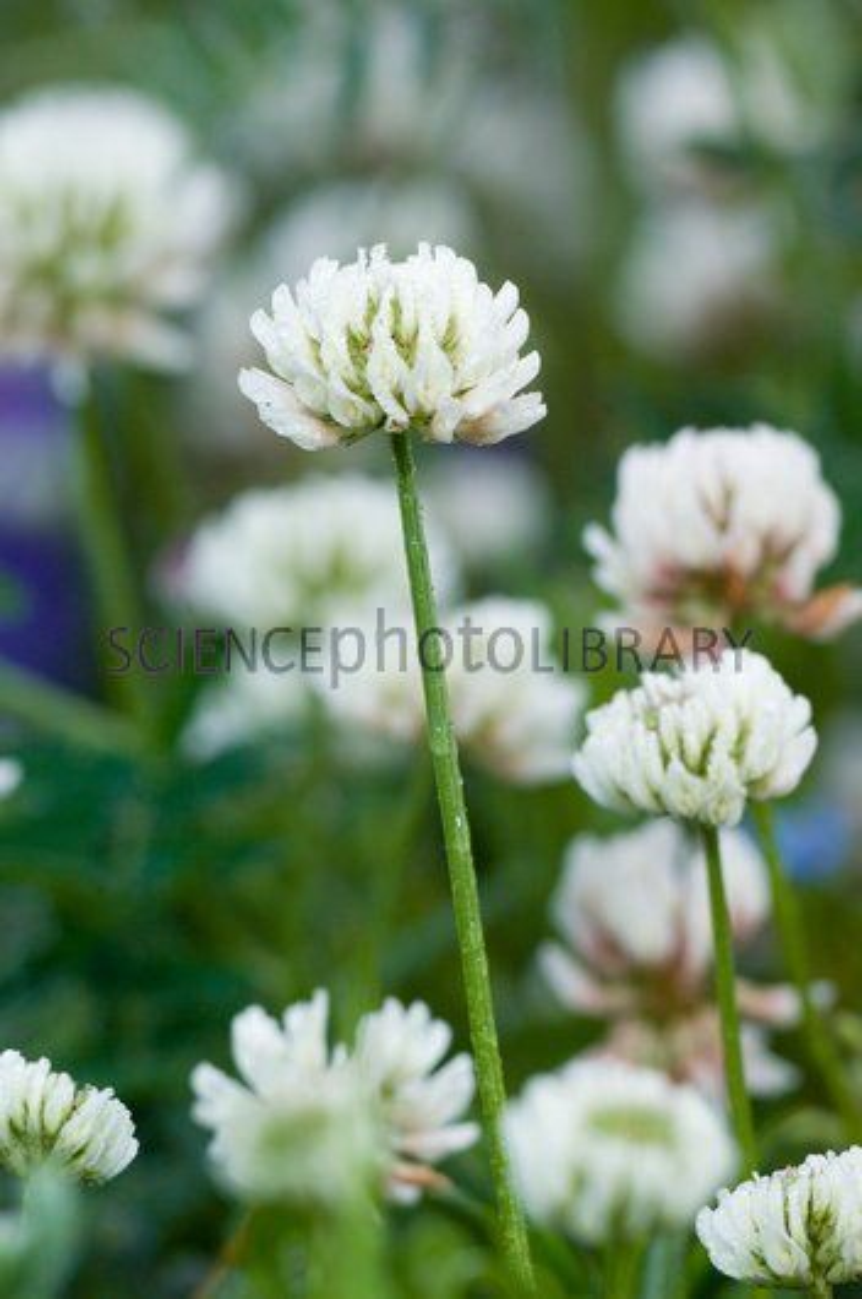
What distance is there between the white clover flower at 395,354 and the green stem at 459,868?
3.5 cm

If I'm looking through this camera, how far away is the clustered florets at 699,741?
26.4 cm

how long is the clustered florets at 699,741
1.7 cm

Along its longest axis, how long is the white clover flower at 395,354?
2.0 cm

